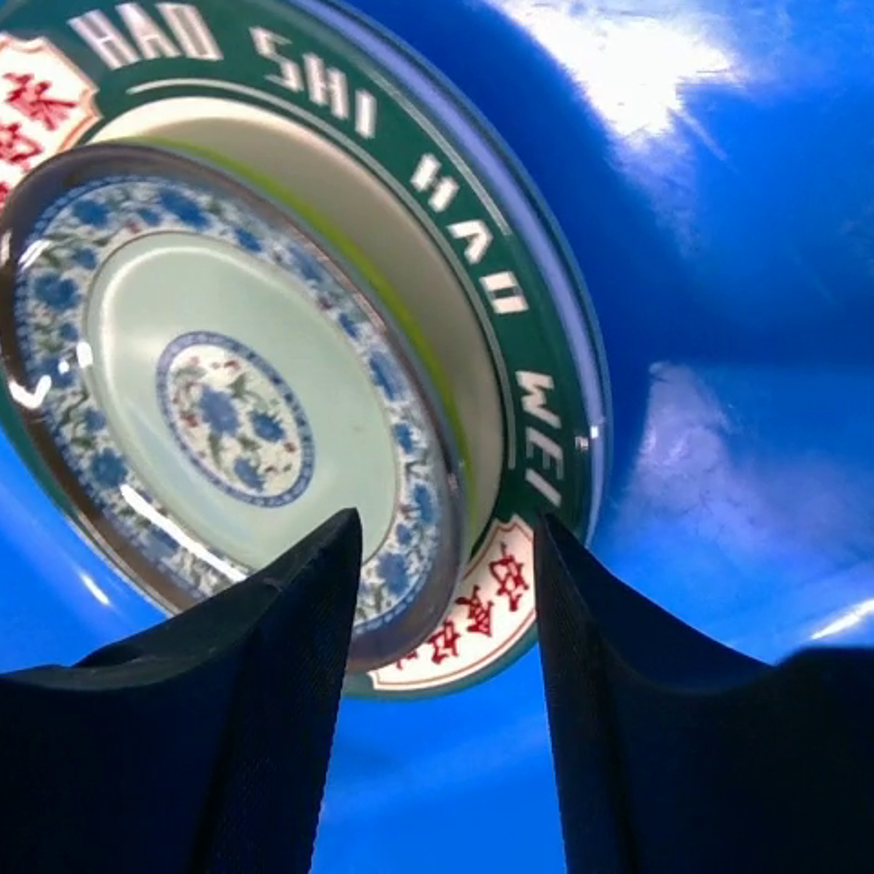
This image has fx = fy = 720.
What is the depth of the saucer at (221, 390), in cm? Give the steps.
Real span ~ 14.8 cm
Edges: (19, 186), (431, 629)
Apparent span = sqrt((431 - 19)**2 + (629 - 186)**2) = 605 px
Distance = focal length * real span / apparent span = 720 * 14.8 / 605 = 17.6 cm
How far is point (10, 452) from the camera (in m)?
0.305
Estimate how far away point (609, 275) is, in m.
0.159
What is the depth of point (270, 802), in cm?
8.6
